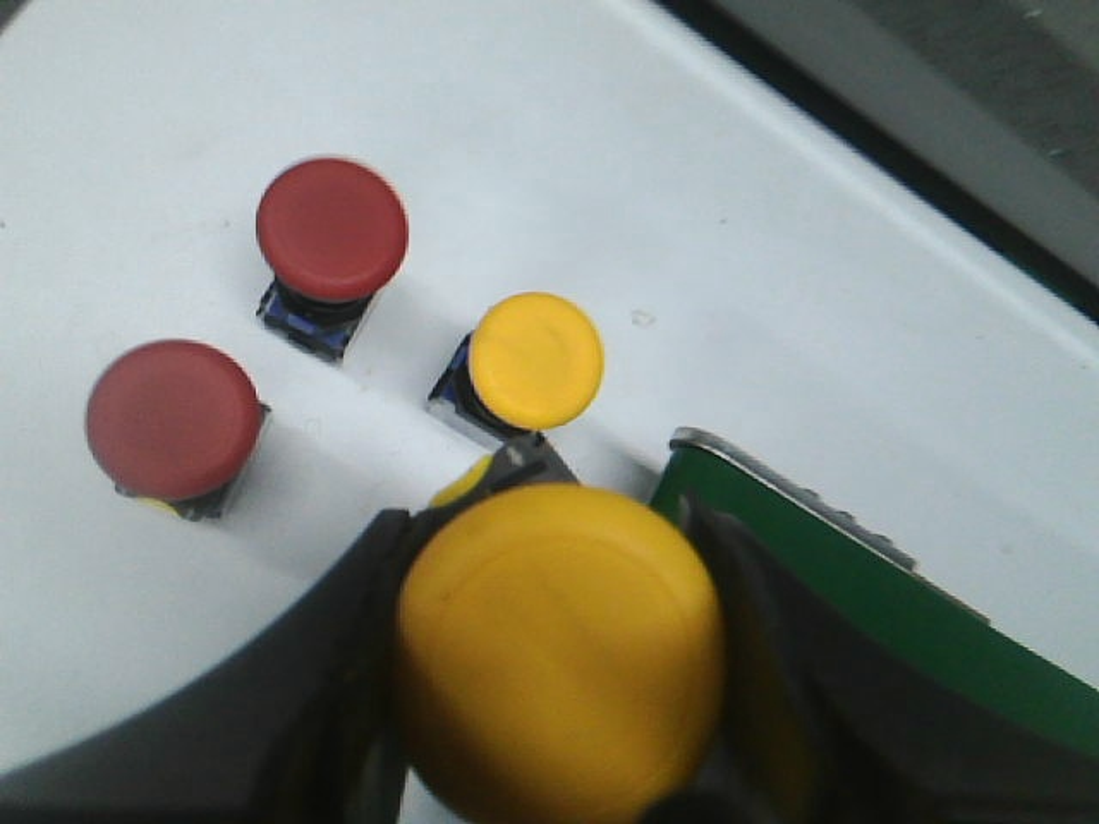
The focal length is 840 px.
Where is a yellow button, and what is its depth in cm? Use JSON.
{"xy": [536, 351], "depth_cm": 22.9}
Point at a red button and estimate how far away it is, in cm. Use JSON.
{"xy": [330, 218], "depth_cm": 21.9}
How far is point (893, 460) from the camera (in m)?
0.34
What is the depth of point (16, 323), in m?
0.26
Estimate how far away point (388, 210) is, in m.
0.22
